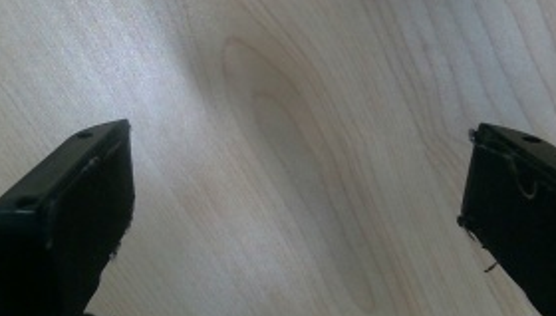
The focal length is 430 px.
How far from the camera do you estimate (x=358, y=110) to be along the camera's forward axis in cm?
16.0

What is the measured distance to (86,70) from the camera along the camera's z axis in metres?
0.148

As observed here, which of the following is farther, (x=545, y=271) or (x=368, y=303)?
(x=368, y=303)

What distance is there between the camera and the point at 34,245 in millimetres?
62

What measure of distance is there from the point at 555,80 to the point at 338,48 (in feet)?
0.268

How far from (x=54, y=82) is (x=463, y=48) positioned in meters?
0.147

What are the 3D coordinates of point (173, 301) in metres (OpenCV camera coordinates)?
(-0.043, 0.059, 0.180)

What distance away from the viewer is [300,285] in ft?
0.599

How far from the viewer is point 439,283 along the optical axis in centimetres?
18.8

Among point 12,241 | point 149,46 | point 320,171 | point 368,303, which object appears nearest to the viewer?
point 12,241

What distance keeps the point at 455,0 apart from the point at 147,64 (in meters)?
0.110

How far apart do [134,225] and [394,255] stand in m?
0.105

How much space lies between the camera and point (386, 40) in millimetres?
153

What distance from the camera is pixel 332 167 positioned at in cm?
16.7

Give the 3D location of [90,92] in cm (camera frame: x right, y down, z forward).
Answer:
(-6.8, -2.4, 15.0)

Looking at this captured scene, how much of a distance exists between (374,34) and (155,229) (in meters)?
0.110

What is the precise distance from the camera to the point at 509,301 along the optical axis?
0.193 meters

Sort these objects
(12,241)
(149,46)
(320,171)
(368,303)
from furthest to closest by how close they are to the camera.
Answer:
(368,303) → (320,171) → (149,46) → (12,241)

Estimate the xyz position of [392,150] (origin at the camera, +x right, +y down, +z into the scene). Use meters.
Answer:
(0.043, -0.003, 0.166)

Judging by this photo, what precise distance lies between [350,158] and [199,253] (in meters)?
0.070

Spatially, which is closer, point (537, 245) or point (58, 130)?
point (537, 245)

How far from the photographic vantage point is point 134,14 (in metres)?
0.143
